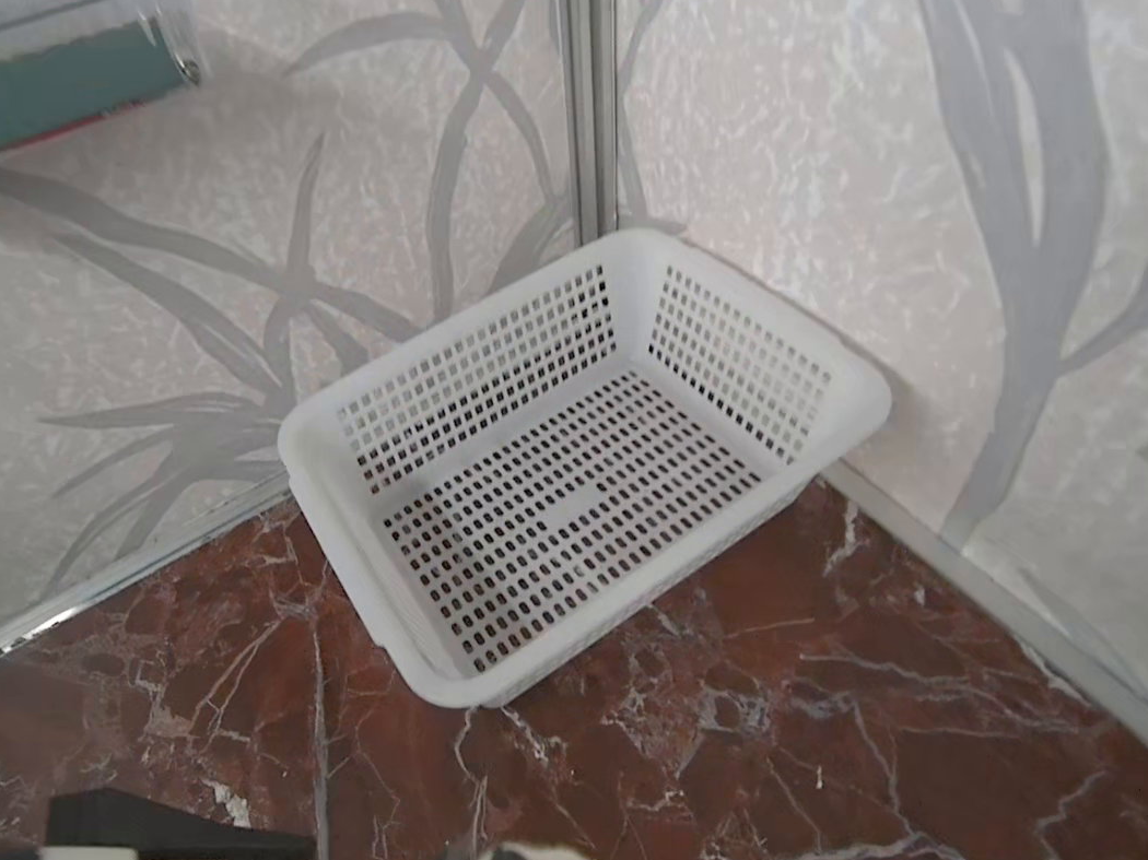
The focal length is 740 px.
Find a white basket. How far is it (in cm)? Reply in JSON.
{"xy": [587, 432], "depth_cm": 61.6}
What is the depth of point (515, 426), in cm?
62.8
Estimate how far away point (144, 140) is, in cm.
50.5
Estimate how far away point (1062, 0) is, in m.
0.33
